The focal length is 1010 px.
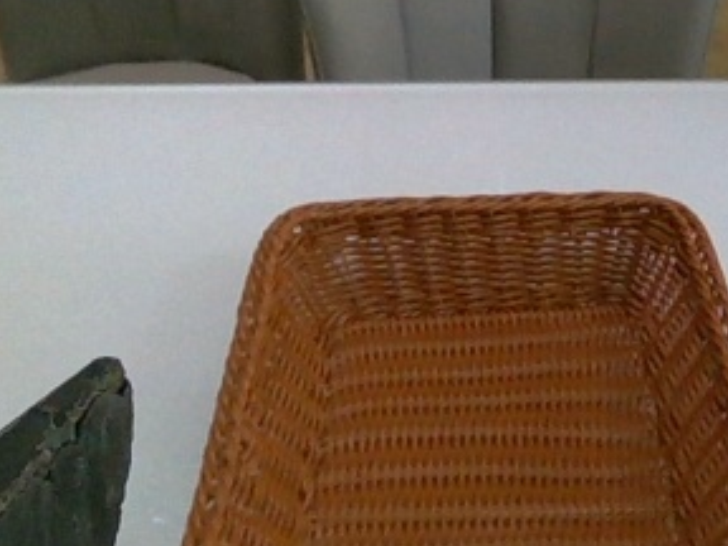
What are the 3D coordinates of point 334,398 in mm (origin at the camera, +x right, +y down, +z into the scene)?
(-14, 64, 541)

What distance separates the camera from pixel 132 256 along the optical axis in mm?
674

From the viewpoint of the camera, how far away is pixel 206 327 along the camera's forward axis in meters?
0.61

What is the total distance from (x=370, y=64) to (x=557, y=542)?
69.6 cm

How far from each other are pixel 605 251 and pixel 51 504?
507 mm

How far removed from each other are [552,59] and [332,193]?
1.657 feet

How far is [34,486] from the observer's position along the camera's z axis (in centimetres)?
8.5

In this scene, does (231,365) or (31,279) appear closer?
(231,365)

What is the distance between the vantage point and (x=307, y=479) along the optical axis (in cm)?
49.6

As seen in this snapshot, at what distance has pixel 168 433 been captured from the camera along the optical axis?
1.807 feet

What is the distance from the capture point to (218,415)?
0.47 meters

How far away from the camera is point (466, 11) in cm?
109.3

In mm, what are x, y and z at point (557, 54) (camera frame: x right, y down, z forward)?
(219, -248, 1110)

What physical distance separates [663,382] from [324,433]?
17.6 centimetres

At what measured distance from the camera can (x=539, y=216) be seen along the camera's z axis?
1.844 ft

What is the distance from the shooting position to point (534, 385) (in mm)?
540

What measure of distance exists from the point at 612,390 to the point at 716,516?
0.11 meters

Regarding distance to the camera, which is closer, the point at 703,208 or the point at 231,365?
the point at 231,365

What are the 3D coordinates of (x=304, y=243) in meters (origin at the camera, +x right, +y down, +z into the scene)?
(-0.032, -0.017, 0.573)

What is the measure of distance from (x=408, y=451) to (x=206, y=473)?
0.360ft

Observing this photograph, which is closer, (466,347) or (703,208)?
(466,347)
